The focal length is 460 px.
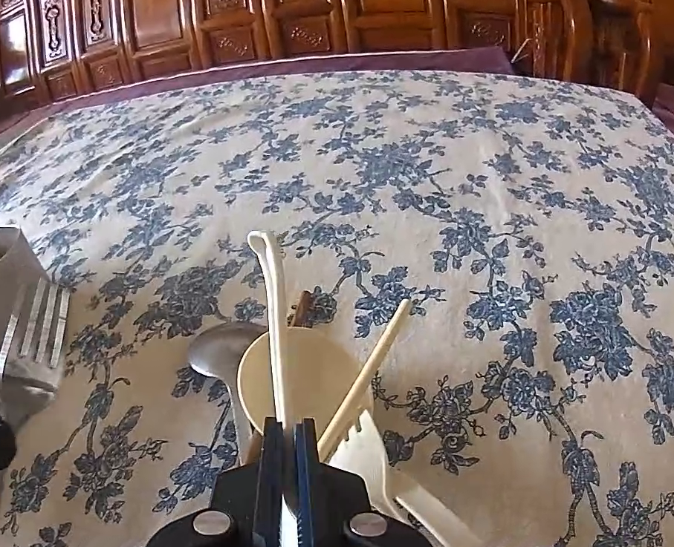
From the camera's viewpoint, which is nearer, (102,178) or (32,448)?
(32,448)

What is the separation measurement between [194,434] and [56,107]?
5.056 ft

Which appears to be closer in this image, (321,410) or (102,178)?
(321,410)

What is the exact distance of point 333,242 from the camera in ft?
0.951

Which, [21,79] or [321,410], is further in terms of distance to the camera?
[21,79]

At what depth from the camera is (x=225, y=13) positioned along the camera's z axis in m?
1.157

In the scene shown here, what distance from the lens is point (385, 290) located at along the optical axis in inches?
9.89

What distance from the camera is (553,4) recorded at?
0.630m

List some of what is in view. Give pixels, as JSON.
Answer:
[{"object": "metal fork", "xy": [39, 341]}, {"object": "white spoon", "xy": [272, 309]}]

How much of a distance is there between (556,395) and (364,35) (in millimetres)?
1160

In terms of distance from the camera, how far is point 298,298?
25.2cm

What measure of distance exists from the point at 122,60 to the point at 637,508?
5.317ft

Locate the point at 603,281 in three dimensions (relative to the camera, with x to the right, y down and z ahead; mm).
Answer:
(159, 1, 241)

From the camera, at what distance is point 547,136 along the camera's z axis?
396mm

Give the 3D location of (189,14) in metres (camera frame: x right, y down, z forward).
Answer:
(-0.418, -0.798, 1.174)

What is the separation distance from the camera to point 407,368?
0.687ft

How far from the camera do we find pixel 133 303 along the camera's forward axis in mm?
265

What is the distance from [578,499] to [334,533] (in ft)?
0.426
